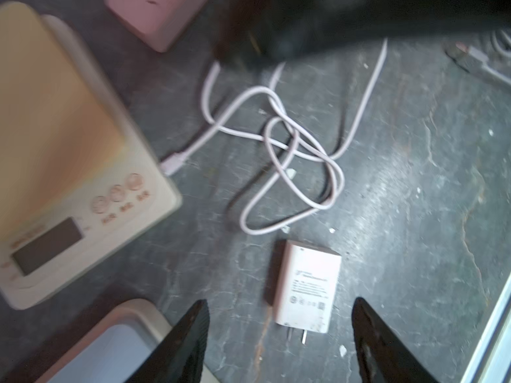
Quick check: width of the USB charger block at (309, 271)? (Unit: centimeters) 4.7cm
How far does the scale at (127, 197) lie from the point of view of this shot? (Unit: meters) Estimated at 0.171m.
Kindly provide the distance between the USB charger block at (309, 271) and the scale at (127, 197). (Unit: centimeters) About 15.2cm.
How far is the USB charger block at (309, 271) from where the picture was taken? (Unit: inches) 7.0in from the camera.
